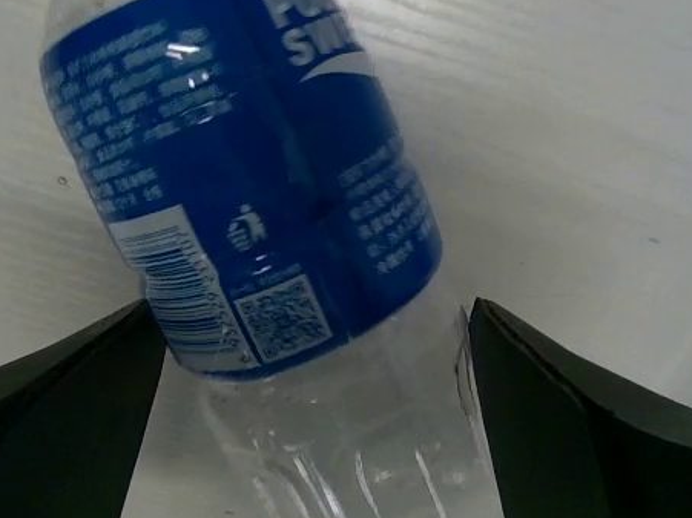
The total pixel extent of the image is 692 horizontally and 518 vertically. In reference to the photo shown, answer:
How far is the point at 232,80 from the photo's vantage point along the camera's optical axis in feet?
0.32

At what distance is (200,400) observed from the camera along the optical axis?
18.6 cm

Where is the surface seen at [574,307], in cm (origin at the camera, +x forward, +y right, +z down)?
(18.7, 7.1, 1.5)

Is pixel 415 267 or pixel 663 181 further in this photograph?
pixel 663 181

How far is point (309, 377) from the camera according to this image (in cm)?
18.6

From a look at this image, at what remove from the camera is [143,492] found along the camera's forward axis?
0.641ft

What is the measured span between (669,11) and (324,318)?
0.430 ft

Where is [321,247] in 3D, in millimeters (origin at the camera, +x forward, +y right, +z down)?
(108, -4, -2)

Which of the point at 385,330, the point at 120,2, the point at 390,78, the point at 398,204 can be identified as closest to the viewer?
the point at 120,2

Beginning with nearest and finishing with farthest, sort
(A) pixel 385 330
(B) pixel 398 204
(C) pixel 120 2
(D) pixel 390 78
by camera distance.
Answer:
(C) pixel 120 2 → (B) pixel 398 204 → (D) pixel 390 78 → (A) pixel 385 330

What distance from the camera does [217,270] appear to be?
106 millimetres

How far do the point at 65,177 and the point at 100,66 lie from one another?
0.07m

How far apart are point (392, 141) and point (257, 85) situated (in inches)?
1.31

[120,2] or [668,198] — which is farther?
[668,198]

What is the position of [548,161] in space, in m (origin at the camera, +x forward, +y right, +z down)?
(0.172, 0.058, -0.028)

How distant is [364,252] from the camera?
0.11 metres

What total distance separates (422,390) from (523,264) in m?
0.05

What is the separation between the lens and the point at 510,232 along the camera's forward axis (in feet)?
0.58

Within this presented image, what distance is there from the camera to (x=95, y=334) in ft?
0.38

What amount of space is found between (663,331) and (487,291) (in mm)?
62

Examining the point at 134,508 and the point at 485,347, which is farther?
the point at 134,508

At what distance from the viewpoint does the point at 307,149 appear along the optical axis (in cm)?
10.5

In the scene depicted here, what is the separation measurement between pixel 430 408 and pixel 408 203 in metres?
0.09
